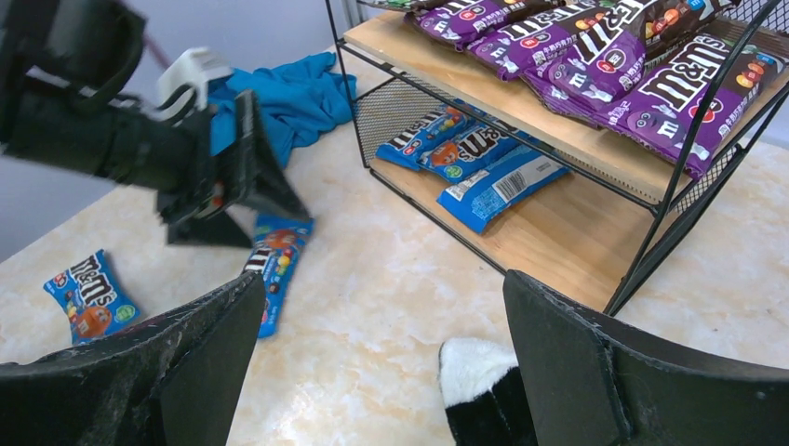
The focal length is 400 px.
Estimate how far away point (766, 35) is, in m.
0.238
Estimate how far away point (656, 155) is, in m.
0.210
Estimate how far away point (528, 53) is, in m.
0.262
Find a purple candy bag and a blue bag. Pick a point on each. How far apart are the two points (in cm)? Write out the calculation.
Purple candy bag: pixel (650, 116), depth ≈ 20.6 cm
Blue bag: pixel (477, 199), depth ≈ 38.2 cm
Offset in the image plane ≈ 6.3 cm
Depth offset = 38.2 − 20.6 = 17.6 cm
Straight-line distance = √(offset in the image plane² + depth offset²) = √(6.3² + 17.6²) = 18.7 cm
